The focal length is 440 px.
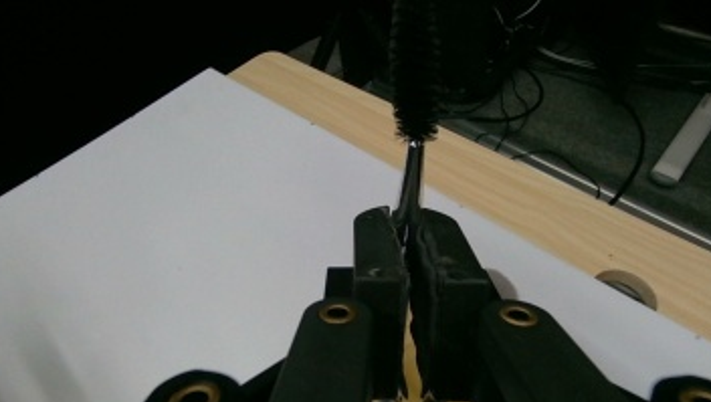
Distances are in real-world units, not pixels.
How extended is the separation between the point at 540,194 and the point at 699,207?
101.3 centimetres

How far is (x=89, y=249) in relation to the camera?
0.423m

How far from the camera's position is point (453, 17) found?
133.3 cm

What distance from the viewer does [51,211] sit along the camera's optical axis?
1.513 feet

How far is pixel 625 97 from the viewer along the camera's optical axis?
1425 millimetres

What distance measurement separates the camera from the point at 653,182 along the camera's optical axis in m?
1.203

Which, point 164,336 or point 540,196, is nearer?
point 164,336

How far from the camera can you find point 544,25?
1.519 metres

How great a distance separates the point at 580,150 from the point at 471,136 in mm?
323

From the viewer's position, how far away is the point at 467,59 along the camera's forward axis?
1.403 meters

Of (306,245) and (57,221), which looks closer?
(306,245)

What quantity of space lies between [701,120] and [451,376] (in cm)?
156.7

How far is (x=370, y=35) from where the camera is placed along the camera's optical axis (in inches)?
55.74

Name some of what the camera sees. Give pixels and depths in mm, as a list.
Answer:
- black bristle brush (415, 63): 90 mm
- wooden strip (556, 201): 421 mm

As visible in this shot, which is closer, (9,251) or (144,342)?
(144,342)

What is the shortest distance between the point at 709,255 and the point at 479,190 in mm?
199

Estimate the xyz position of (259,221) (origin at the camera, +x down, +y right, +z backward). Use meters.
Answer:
(0.019, -0.092, -0.421)

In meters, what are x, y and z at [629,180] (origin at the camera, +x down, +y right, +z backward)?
(-0.056, 0.762, -1.213)
